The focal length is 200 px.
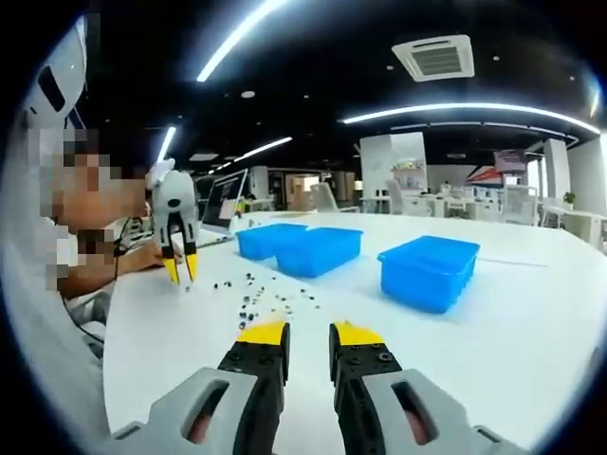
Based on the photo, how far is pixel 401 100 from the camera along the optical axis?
2748 millimetres

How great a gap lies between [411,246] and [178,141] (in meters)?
5.177

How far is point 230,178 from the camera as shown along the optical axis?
0.768 meters

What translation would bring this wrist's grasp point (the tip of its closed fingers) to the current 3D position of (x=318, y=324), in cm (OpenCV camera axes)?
(-0.2, 5.5, 8.2)

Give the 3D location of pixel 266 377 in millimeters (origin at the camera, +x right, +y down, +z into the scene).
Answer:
(-16, 54, 57)

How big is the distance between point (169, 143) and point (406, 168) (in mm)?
5295

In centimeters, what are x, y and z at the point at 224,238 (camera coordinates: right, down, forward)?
(-29.5, 3.4, 64.6)

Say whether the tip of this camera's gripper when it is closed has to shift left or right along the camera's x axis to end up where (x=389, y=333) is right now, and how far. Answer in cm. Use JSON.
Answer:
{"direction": "right", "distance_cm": 7.3}

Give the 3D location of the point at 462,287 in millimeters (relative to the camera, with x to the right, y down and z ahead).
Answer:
(218, 85, 216)

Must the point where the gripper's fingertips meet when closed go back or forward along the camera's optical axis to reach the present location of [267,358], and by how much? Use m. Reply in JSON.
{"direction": "back", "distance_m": 0.059}

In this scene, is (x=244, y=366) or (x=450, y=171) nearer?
(x=244, y=366)

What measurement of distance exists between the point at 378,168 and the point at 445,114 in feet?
7.338

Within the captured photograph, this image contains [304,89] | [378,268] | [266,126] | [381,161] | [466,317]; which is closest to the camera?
[466,317]

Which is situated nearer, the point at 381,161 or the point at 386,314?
the point at 386,314

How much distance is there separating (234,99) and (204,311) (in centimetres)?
359.9

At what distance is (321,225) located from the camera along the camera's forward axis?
86.5 cm

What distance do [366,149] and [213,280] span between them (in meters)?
5.212

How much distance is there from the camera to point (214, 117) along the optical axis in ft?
10.440

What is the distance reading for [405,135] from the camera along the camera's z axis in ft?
11.668

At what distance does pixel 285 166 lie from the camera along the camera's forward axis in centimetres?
473.8

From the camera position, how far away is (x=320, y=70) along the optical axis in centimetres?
214.8

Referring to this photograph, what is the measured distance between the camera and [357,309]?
0.234 metres

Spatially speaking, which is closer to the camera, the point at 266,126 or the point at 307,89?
the point at 307,89

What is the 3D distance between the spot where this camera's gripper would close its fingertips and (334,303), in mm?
134

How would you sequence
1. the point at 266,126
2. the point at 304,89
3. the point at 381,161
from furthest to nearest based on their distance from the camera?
the point at 381,161
the point at 266,126
the point at 304,89

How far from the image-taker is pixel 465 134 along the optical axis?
3.562 meters

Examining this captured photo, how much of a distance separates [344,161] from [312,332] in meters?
5.177
